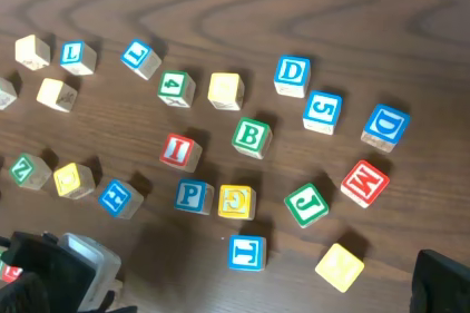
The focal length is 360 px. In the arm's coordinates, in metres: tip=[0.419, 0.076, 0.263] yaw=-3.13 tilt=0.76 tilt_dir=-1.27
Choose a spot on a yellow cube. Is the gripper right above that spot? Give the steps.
Yellow cube: pixel (340, 266)
Going straight down, the gripper lands at: (291, 277)
Offset right in the image ≈ 0.044 m
Offset up in the image ≈ 0.009 m
Image right, in the arm's axes = (cos(yaw), sin(yaw)) = (cos(-3.13), sin(-3.13)) = (-1.000, -0.012)
Image up, in the arm's axes = (-sin(yaw), cos(yaw)) = (0.012, -1.000)
Move = offset right * image right + offset up * image up = 0.044 * (-1.000, -0.012) + 0.009 * (0.012, -1.000) = (-0.044, -0.010) m
Goal = tip + move = (0.419, 0.076) + (-0.044, -0.010) = (0.375, 0.066) m
Distance to move = sqrt((-0.044)^2 + (-0.010)^2) = 0.045 m
Lined up (within 0.02 m)? 0.045 >= 0.02, so no
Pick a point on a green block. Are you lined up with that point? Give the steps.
Green block: pixel (305, 204)
Going straight down, the gripper lands at: (291, 277)
Offset right in the image ≈ 0.019 m
Offset up in the image ≈ 0.064 m
Image right, in the arm's axes = (cos(yaw), sin(yaw)) = (cos(-3.13), sin(-3.13)) = (-1.000, -0.012)
Image up, in the arm's axes = (-sin(yaw), cos(yaw)) = (0.012, -1.000)
Move = offset right * image right + offset up * image up = 0.019 * (-1.000, -0.012) + 0.064 * (0.012, -1.000) = (-0.018, -0.064) m
Goal = tip + move = (0.419, 0.076) + (-0.018, -0.064) = (0.401, 0.012) m
Distance to move = sqrt((-0.018)^2 + (-0.064)^2) = 0.066 m
Lined up (within 0.02 m)? 0.066 >= 0.02, so no
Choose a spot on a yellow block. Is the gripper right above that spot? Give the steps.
Yellow block: pixel (68, 183)
Going straight down, the gripper lands at: (291, 277)
Offset right in the image ≈ -0.238 m
Offset up in the image ≈ 0.097 m
Image right, in the arm's axes = (cos(yaw), sin(yaw)) = (cos(-3.13), sin(-3.13)) = (-1.000, -0.012)
Image up, in the arm's axes = (-sin(yaw), cos(yaw)) = (0.012, -1.000)
Move = offset right * image right + offset up * image up = -0.238 * (-1.000, -0.012) + 0.097 * (0.012, -1.000) = (0.239, -0.094) m
Goal = tip + move = (0.419, 0.076) + (0.239, -0.094) = (0.658, -0.018) m
Distance to move = sqrt(0.239^2 + (-0.094)^2) = 0.257 m
Lined up (within 0.02 m)? 0.257 >= 0.02, so no
